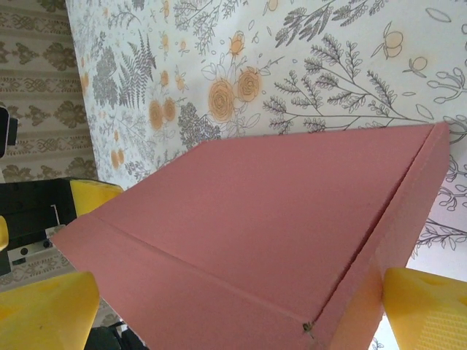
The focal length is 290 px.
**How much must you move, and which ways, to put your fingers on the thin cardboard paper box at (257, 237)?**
7 mm right, 5 mm up, 18 mm forward

